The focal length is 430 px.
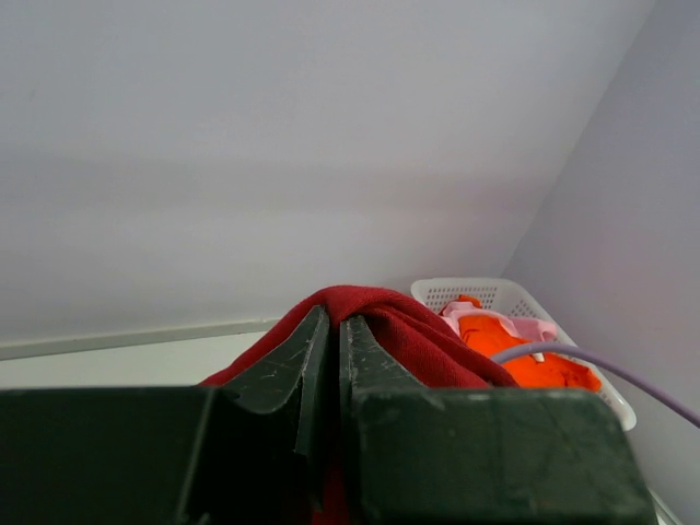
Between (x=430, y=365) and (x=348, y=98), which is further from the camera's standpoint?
(x=348, y=98)

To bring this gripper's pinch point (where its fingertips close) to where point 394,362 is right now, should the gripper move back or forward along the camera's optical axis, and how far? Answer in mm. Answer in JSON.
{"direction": "back", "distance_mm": 56}

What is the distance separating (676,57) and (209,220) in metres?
0.749

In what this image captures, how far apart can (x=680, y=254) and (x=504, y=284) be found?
0.974ft

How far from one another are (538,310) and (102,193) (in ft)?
2.460

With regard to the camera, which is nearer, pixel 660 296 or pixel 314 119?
pixel 314 119

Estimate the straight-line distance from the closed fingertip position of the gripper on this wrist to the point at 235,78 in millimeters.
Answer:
458

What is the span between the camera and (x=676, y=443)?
2.231ft

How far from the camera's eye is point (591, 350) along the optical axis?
803mm

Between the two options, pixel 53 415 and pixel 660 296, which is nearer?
pixel 53 415

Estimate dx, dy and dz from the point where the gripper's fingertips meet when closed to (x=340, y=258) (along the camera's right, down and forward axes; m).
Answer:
(-0.016, -0.034, 0.619)

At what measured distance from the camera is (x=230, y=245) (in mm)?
658

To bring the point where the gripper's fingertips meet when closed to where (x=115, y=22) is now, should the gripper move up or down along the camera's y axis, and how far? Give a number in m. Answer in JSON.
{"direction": "up", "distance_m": 0.268}

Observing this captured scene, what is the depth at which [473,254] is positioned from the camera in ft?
2.988

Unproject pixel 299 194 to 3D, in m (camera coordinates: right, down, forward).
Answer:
(-0.082, -0.113, 0.649)

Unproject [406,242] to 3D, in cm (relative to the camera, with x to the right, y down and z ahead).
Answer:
(10.0, -5.0, 80.8)

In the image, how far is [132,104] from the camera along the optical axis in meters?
0.485

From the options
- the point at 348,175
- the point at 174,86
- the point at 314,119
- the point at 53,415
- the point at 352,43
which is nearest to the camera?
the point at 53,415

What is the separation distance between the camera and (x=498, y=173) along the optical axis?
0.788m

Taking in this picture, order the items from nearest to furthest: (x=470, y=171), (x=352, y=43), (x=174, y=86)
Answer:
(x=174, y=86) → (x=352, y=43) → (x=470, y=171)

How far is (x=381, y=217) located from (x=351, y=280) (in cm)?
14.3

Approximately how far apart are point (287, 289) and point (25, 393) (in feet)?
2.416

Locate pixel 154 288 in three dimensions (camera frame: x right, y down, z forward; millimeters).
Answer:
(-304, 30, 652)

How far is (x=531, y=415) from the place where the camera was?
3.2 centimetres

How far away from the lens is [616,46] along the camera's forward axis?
704 mm

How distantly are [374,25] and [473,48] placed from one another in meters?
0.162

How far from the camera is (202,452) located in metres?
0.035
